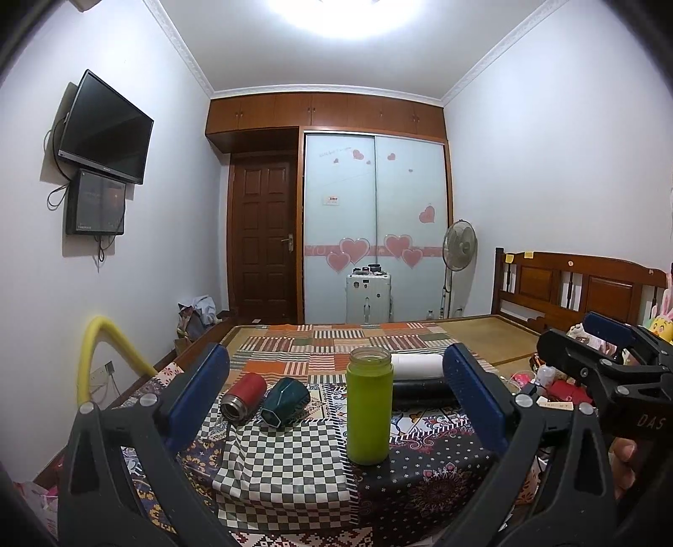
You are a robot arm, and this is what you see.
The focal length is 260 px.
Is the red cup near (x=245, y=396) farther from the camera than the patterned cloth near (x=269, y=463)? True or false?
true
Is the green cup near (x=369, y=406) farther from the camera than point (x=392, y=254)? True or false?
false
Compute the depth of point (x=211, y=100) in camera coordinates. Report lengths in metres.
About 2.039 m.
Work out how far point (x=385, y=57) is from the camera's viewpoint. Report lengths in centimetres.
The depth is 159.1 cm.
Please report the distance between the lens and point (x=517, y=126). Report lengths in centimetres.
It's about 125.8 cm away.
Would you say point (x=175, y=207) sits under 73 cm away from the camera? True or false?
false
